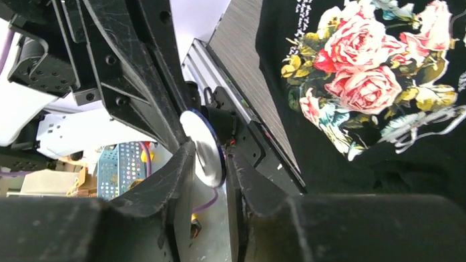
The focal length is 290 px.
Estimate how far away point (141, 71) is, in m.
0.160
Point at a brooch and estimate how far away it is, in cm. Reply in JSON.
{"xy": [200, 143], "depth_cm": 14.5}
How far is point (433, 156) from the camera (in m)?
0.162
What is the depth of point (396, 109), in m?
0.263
